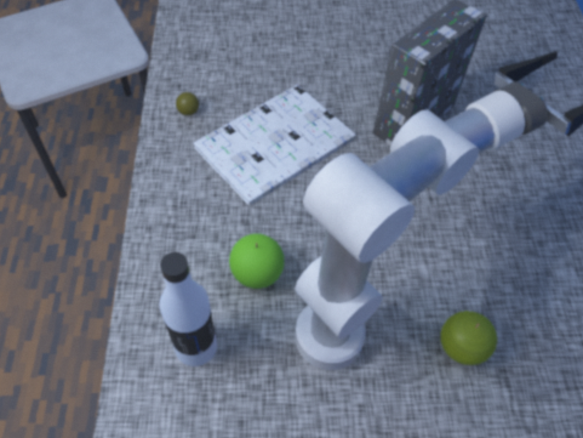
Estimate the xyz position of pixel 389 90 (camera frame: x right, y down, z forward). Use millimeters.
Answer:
(159, -209, 965)

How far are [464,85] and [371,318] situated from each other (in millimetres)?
537

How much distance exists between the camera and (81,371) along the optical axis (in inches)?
66.47

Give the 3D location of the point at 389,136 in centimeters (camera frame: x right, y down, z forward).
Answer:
(17.1, -14.4, 103.3)

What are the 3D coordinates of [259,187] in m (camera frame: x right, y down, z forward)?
(-0.052, -0.052, 0.970)

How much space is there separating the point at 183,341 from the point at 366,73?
2.200ft

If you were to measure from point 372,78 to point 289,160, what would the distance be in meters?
0.275

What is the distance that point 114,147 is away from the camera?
2.187 metres

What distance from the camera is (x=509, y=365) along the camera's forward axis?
82.2cm

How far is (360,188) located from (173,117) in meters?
0.621

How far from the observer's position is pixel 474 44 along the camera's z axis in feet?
3.237

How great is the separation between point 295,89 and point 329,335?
52.7 cm

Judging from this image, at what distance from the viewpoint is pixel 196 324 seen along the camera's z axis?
702 mm

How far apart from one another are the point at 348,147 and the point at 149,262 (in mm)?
402

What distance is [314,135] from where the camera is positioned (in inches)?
40.96

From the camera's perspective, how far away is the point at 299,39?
1.206m

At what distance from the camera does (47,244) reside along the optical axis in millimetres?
1934

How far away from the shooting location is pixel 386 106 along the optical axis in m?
0.993
